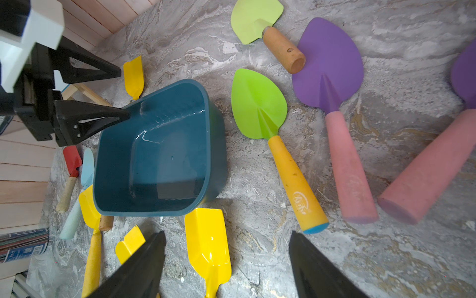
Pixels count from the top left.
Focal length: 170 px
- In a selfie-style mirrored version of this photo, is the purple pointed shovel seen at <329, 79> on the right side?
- No.
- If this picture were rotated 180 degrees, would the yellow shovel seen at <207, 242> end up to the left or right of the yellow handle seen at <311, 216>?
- Right.
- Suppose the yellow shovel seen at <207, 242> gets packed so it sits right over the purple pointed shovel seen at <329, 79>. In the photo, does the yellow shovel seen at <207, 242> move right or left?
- Right.
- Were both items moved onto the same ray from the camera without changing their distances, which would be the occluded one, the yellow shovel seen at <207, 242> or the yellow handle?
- The yellow shovel.
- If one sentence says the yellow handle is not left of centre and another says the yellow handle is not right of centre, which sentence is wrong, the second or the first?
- The second.
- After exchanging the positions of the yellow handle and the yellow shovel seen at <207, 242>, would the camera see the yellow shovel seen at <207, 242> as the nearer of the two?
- Yes.
